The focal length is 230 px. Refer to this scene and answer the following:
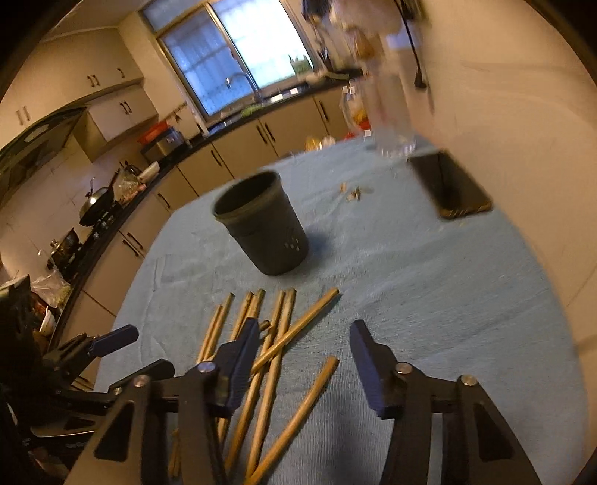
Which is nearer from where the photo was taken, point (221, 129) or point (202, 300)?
point (202, 300)

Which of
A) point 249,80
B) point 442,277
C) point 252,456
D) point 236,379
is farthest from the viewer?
point 249,80

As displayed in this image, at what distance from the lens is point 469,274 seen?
17.7 centimetres

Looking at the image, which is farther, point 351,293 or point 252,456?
point 351,293

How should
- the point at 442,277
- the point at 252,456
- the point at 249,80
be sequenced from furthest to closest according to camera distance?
the point at 249,80 → the point at 442,277 → the point at 252,456

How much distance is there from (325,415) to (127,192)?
1.718m

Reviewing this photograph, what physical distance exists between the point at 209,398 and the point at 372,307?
165 mm

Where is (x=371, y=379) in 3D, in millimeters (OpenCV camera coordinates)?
(28, 47, 82)

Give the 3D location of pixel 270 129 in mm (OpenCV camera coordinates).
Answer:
(-203, -845, 1257)

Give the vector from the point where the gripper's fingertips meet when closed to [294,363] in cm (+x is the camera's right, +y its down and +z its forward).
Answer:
(-0.8, 5.3, 6.3)

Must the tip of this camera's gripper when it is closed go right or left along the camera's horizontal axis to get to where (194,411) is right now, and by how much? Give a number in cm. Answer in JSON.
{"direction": "left", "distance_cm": 3.5}

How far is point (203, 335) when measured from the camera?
253 mm

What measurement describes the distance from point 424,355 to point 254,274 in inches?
8.53

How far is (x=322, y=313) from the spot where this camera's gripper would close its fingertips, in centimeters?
8.9

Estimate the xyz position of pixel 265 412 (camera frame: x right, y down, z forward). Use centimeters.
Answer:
(-3.2, 12.7, 16.4)

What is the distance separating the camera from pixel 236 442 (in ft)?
0.490

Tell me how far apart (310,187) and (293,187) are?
0.039 m

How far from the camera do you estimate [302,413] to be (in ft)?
0.503

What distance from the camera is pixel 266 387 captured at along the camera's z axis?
17.9 centimetres

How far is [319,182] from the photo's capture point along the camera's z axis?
1.251ft

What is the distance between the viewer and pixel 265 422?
0.521 ft

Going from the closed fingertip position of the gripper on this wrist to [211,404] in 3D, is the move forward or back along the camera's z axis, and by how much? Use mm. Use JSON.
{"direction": "back", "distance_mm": 65}

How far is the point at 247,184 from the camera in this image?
25.5 centimetres

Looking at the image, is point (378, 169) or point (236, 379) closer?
point (236, 379)

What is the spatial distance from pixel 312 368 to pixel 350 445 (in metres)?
0.076

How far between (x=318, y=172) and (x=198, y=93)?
2.053 metres

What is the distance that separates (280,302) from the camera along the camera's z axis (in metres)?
0.240
